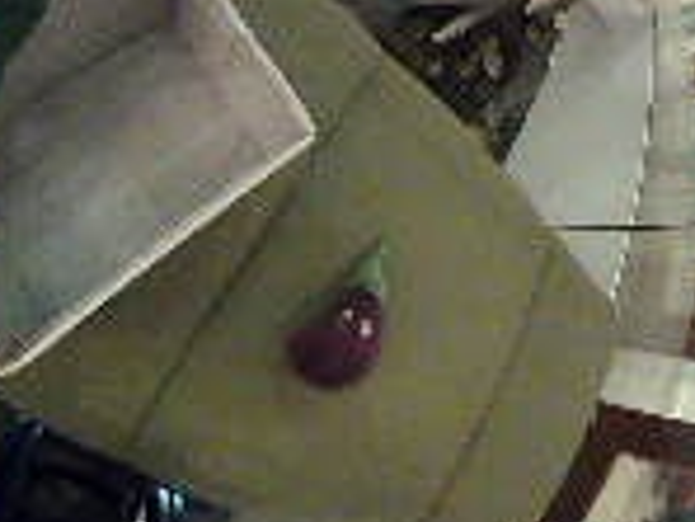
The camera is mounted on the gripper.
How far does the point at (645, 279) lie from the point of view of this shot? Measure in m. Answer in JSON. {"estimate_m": 1.85}
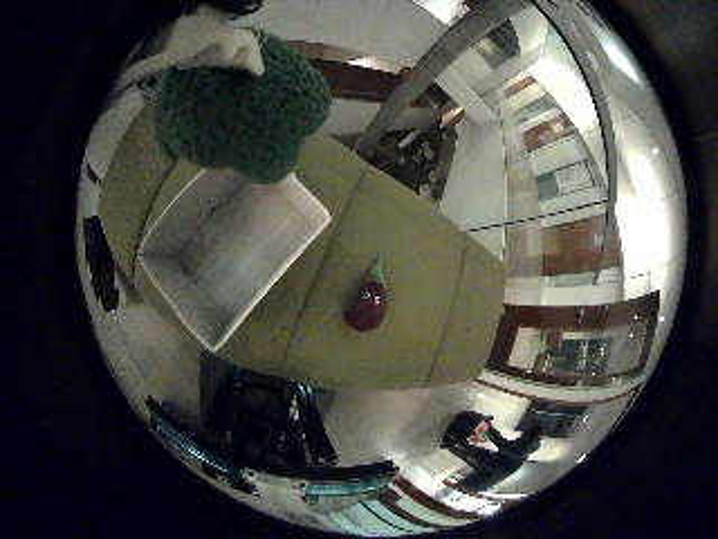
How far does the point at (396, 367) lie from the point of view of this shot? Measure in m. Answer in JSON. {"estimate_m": 0.48}
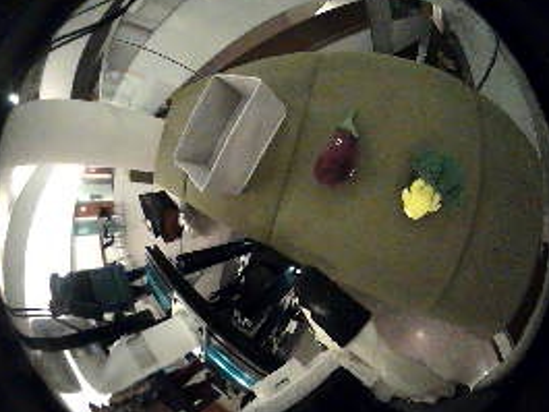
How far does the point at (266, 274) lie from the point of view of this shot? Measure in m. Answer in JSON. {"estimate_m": 0.63}
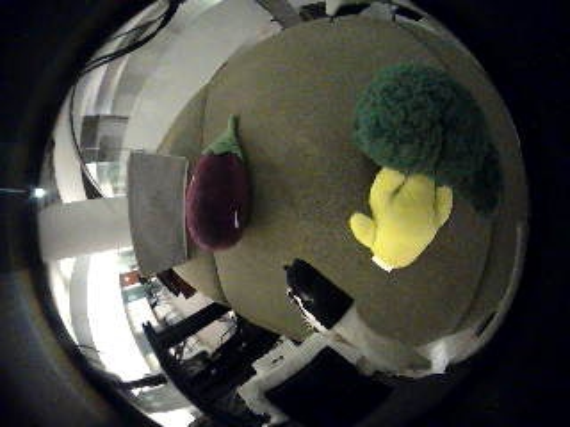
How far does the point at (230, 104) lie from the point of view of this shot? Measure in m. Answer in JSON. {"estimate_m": 0.23}
